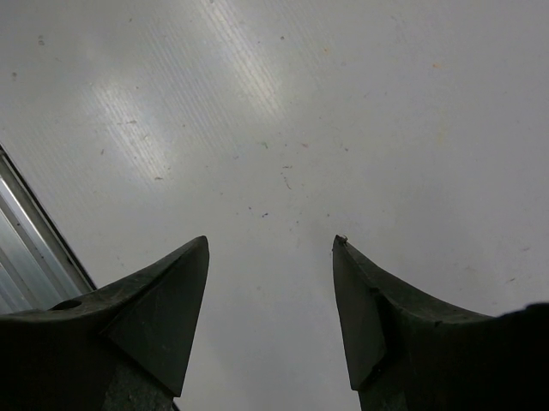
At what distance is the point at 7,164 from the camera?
12.47 inches

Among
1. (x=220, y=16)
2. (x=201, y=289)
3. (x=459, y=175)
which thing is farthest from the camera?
(x=459, y=175)

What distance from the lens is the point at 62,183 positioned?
32.2 cm

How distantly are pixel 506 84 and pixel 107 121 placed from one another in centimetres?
39.6

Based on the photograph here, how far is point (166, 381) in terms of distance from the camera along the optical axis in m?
0.10

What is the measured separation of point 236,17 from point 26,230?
28.8cm

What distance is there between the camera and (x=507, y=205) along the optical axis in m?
0.35

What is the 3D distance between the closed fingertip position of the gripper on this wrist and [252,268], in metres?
0.20

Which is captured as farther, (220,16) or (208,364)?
(208,364)

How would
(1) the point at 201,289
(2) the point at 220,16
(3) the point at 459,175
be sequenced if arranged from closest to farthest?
(1) the point at 201,289, (2) the point at 220,16, (3) the point at 459,175

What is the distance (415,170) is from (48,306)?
0.39m

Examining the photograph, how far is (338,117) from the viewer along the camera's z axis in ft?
1.08

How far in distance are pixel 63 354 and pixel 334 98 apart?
1.037ft

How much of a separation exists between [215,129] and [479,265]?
1.005ft

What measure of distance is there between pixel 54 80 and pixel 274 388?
1.231 ft

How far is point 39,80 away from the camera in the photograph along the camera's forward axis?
31.3cm

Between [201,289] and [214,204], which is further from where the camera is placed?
[214,204]

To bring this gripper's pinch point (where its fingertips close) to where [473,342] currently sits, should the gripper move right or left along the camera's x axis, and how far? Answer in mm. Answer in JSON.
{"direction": "right", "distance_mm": 31}

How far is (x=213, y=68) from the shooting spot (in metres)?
0.32

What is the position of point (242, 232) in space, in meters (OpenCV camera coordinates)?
(-0.039, 0.028, 0.336)

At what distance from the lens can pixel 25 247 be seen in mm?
324

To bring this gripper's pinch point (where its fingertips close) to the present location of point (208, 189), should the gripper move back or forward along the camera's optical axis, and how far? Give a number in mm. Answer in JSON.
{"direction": "forward", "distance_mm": 181}

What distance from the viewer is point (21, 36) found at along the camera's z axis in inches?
12.15

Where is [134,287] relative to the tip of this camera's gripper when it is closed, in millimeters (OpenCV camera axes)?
(-34, 4, -59)

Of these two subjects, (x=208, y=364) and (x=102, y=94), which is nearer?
(x=102, y=94)

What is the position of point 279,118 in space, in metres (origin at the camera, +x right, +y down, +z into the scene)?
(-0.002, -0.083, 0.328)

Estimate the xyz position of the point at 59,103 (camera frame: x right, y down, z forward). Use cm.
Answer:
(-21.0, -9.5, 31.5)
